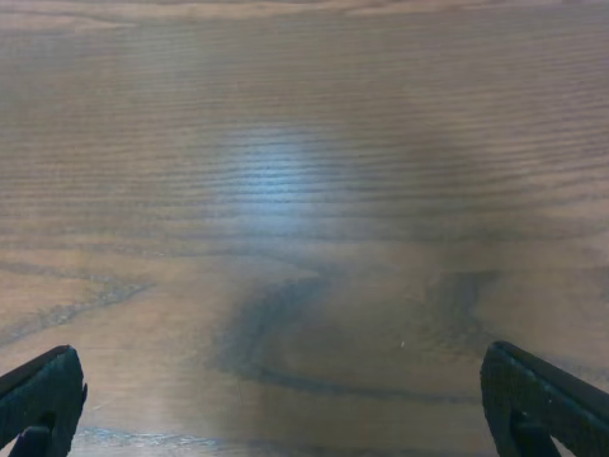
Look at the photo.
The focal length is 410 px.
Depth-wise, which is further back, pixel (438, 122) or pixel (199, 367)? pixel (438, 122)
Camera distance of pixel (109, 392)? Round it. 0.16 m
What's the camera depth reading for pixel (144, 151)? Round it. 0.22 m
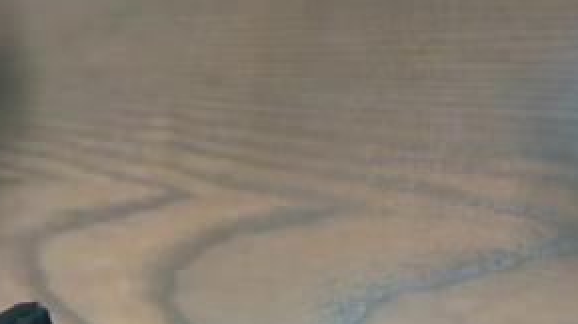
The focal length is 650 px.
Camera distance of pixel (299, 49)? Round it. 0.32 m
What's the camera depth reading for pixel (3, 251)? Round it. 0.37 m
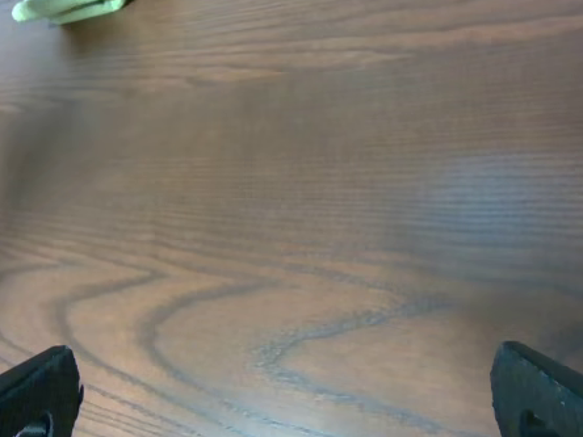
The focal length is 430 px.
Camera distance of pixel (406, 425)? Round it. 0.21 m
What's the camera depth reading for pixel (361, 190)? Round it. 0.28 m
